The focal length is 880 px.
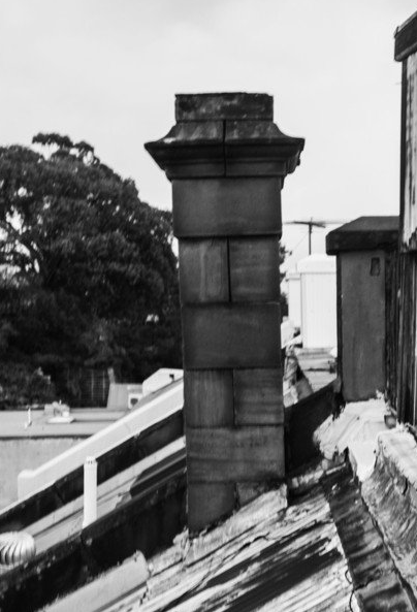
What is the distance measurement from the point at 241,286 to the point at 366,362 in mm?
1707

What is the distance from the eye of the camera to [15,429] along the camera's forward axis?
982 inches

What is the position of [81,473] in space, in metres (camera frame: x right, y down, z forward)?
(-1.65, 2.18, 11.60)

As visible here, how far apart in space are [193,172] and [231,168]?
0.24 m

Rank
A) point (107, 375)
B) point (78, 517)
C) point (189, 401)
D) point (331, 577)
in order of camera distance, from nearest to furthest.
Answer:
point (331, 577)
point (189, 401)
point (78, 517)
point (107, 375)

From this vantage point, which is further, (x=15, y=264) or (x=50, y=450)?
(x=15, y=264)

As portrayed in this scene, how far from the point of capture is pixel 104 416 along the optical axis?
28051 mm

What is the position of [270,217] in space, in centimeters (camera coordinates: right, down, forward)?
(40, -57, 565)

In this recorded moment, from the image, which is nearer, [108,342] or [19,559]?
[19,559]

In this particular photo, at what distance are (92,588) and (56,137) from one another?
39013mm

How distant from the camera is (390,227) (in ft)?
22.4

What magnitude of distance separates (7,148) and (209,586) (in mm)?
37867

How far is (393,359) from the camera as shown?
632cm

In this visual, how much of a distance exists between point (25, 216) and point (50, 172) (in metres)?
2.28

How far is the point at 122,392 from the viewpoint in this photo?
33366 millimetres

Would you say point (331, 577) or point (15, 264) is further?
point (15, 264)

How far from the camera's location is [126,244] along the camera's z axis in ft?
128

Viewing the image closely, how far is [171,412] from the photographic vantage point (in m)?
12.2

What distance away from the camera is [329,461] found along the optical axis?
5837 millimetres

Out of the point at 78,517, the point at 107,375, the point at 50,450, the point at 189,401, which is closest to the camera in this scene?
the point at 189,401

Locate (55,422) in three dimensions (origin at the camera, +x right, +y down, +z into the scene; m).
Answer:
(-4.41, 3.38, 25.87)

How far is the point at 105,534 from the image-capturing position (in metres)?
6.30

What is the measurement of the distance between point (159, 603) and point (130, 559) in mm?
1033
